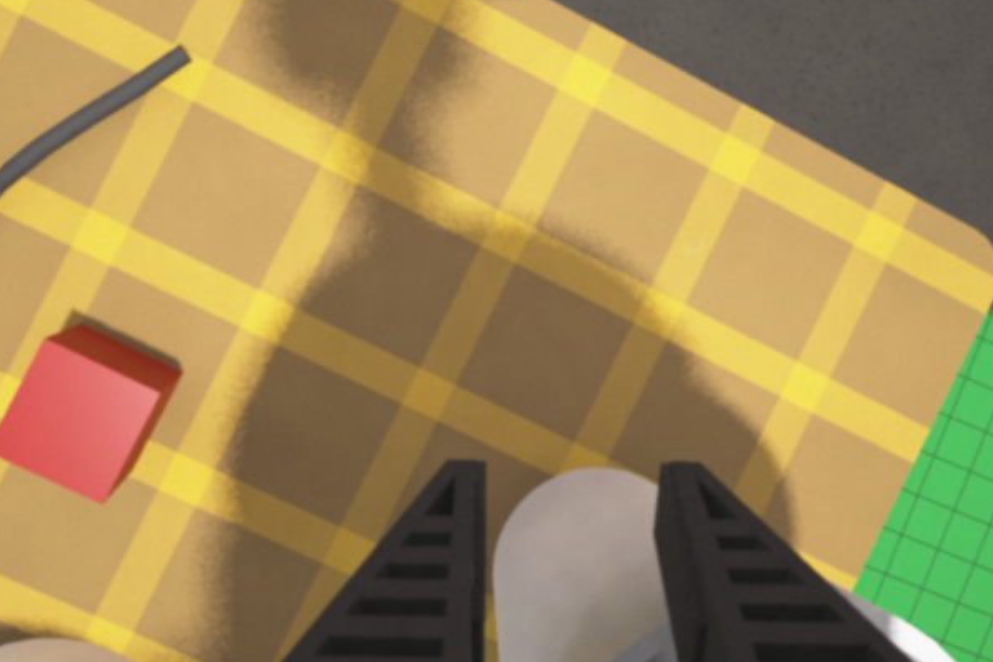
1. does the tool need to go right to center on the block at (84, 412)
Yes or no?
No.
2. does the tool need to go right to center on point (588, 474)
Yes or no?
Yes.
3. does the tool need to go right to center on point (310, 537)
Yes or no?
No.
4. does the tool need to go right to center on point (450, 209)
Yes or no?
No.
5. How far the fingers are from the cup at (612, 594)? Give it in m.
The fingertips are 0.023m from the cup at (612, 594).
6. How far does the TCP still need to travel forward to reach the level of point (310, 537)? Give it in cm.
About 6.1cm along the axis.
